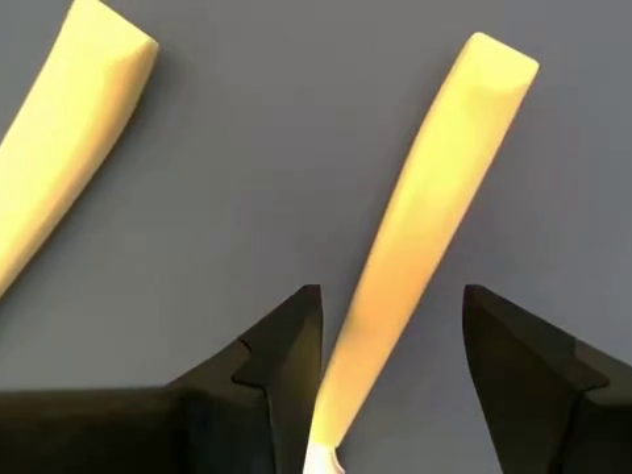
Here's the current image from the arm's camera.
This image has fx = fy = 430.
Euclidean distance the surface at <630, 278> to the yellow handle at <429, 224>: 2.5 inches
range to the surface at <12, 141>: 4.4 inches
the yellow handle at <429, 224> depth from viewpoint: 4.3 inches
distance from camera to the surface at <479, 240>: 4.6 inches
range to the surface at <175, 248>: 4.8 inches
